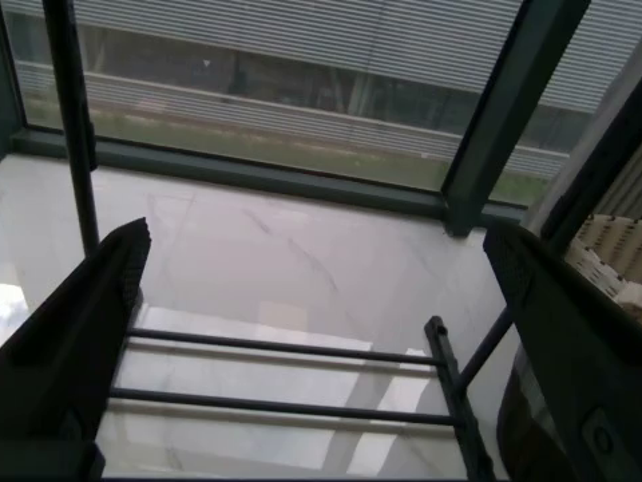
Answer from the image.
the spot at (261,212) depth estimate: 1.37 meters.
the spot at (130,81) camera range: 1.31 meters.
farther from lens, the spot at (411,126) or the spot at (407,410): The spot at (411,126).
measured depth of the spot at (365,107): 1.40 meters.
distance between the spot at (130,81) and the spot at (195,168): 0.33 meters.
